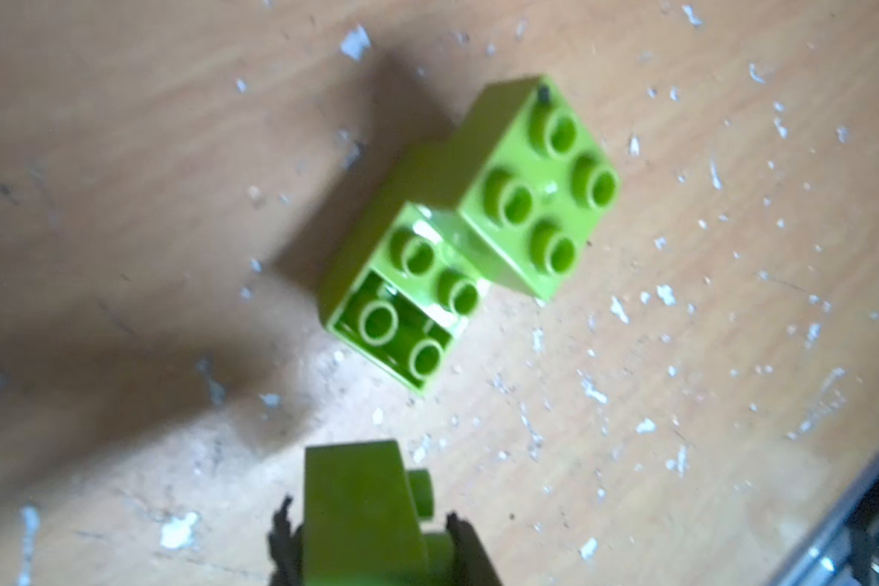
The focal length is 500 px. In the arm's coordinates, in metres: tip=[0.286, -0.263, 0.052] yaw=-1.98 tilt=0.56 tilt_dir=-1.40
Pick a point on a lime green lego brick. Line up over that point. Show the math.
Lime green lego brick: pixel (368, 548)
Spot straight below the gripper: (374, 545)
Gap right in the picture: about -0.008 m
Gap up in the picture: about 0.013 m
Picture right, in the arm's axes = (cos(yaw), sin(yaw)) = (cos(-1.98), sin(-1.98)) = (-0.398, -0.917)
Picture up, in the arm's axes = (-sin(yaw), cos(yaw)) = (0.917, -0.398)
Move = gap right * picture right + gap up * picture up = -0.008 * (-0.398, -0.917) + 0.013 * (0.917, -0.398) = (0.015, 0.002) m
Target = tip + move = (0.286, -0.263) + (0.015, 0.002) = (0.301, -0.261) m
Length of the move = sqrt(0.015^2 + 0.002^2) = 0.015 m
Lined up before the move (within 0.02 m)? 0.015 < 0.02, so yes
